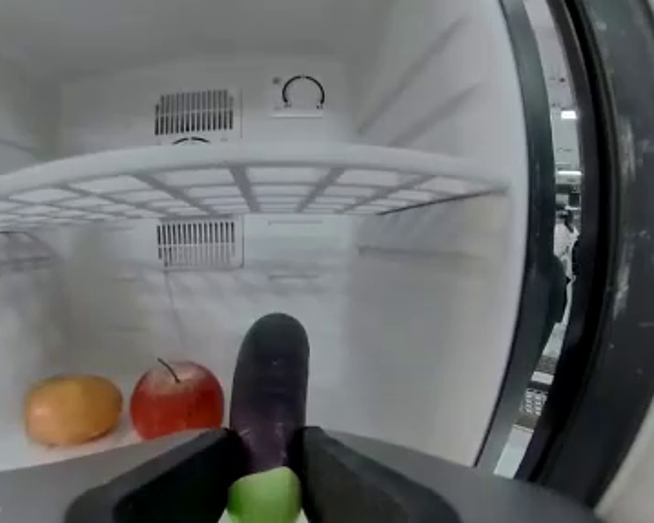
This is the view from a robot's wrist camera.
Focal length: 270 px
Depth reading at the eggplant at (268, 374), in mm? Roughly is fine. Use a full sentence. In camera coordinates, the eggplant at (268, 374) has a depth of 108mm.
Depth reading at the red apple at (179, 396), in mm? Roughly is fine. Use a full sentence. In camera coordinates, the red apple at (179, 396) has a depth of 167mm.
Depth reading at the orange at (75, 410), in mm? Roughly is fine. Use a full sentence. In camera coordinates, the orange at (75, 410) has a depth of 146mm.
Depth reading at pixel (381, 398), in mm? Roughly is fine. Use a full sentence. In camera coordinates, pixel (381, 398) has a depth of 221mm.
